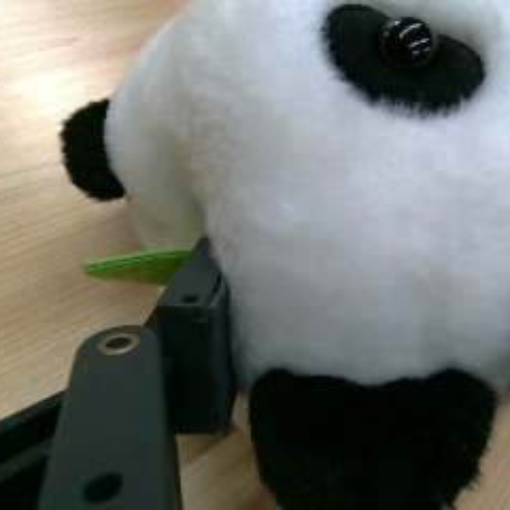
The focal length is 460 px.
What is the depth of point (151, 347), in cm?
6.8
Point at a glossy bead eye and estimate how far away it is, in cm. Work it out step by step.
Position in the image: (411, 43)
Endpoints: (381, 42), (438, 42)
Span in pixels = 438 - 381 = 57 px
Physical span ≈ 1.1 cm
Depth = focal length × physical span / span in pixels = 460 × 1.1 / 57 = 8.9 cm
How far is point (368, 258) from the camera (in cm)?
8.4
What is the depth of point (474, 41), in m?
0.086
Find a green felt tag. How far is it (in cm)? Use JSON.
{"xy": [147, 268], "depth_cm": 10.9}
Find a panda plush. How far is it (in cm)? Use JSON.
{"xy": [411, 151], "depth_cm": 8.2}
